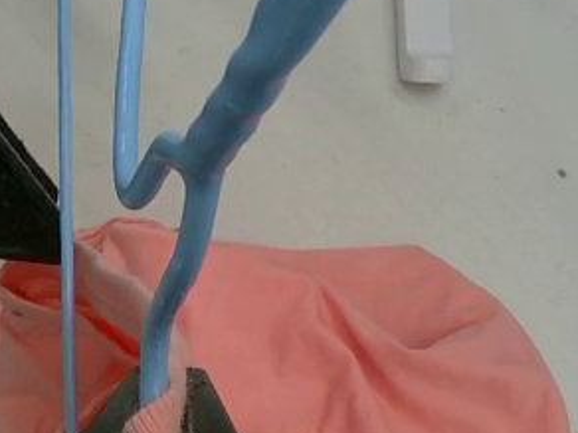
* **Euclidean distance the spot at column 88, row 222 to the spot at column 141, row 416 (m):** 0.340
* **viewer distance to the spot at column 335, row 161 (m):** 0.488
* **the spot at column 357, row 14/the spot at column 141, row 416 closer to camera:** spot at column 141, row 416
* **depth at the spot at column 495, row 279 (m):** 0.477
